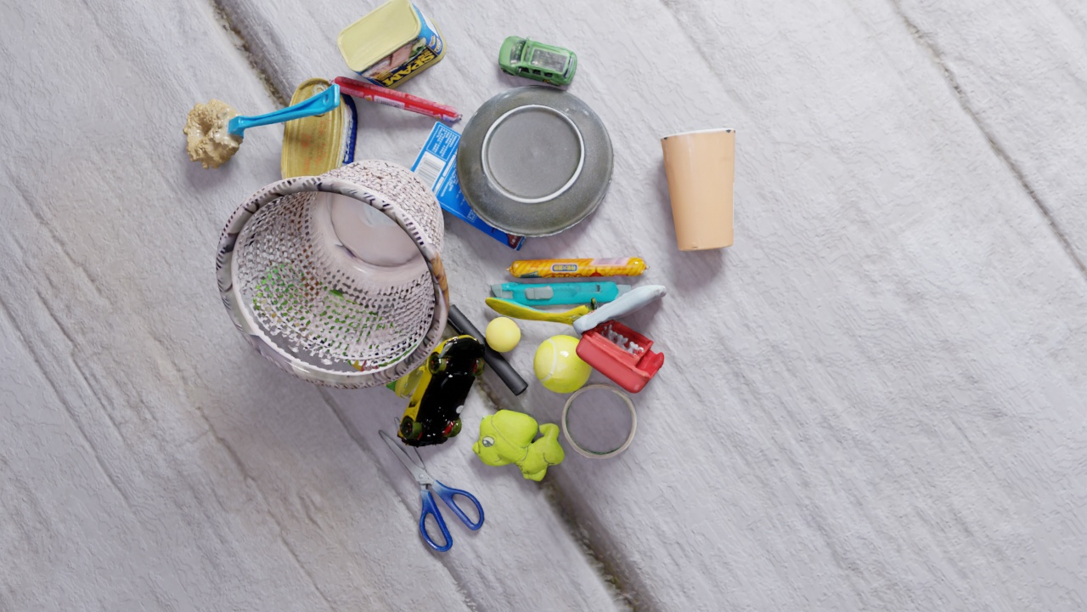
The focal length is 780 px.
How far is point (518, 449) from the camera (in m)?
0.888
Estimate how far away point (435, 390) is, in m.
0.874
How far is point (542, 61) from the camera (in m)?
0.859
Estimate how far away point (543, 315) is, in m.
0.872
